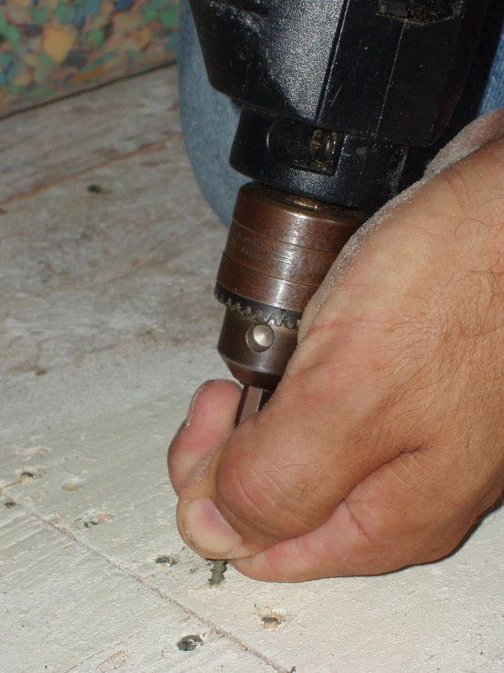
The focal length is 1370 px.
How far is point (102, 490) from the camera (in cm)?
46.6
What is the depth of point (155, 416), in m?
0.510
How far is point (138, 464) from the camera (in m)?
0.481
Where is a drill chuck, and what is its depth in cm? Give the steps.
Location: (274, 276)
Endpoints: (243, 383), (297, 198)
Size in the image = √((297 - 243)² + (383 - 198)²) = 193 px
Real size ≈ 5.6 cm
Distance = focal length × real size / size in the image = 1370 × 5.6 / 193 = 39.8 cm
